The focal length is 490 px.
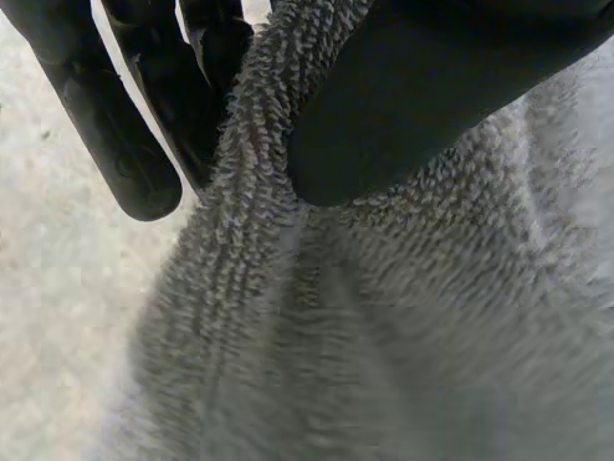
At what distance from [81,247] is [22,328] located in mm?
112

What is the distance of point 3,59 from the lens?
55.3 cm

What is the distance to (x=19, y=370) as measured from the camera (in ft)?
1.796

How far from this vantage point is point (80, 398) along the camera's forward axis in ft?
1.861

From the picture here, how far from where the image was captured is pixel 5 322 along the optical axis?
0.544 metres

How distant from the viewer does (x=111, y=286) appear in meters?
0.582

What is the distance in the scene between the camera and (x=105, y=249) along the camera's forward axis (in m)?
0.582

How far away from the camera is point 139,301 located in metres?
0.592

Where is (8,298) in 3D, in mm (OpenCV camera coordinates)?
(-345, 79, 546)

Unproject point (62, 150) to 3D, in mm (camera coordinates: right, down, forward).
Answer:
(-295, -96, 570)

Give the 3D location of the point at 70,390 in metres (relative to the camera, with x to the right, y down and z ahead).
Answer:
(-0.278, 0.189, 0.564)

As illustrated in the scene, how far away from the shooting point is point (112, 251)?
0.584m

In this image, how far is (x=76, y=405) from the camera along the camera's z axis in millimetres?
565
